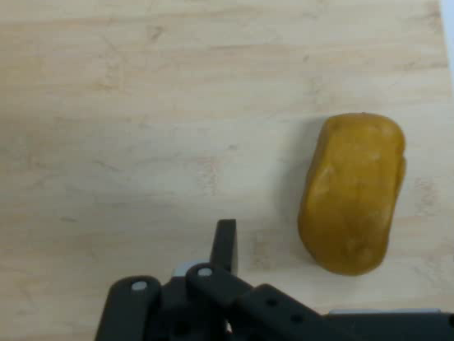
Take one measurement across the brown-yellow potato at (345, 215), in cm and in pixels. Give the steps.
True span ≈ 8.4 cm
Opposite edges: (332, 272), (370, 113)
Span in the image = √((370 − 332)² + (272 − 113)²) = 163 px
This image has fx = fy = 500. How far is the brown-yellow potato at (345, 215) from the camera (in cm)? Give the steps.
Distance from the camera = focal length × true span / span in the image = 500 × 8.4 / 163 = 25.8 cm
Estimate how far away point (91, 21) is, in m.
0.297
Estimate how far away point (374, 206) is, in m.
0.245
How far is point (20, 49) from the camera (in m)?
0.293
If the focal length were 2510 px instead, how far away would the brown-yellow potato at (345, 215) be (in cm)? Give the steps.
Distance from the camera = focal length × true span / span in the image = 2510 × 8.4 / 163 = 129.3 cm
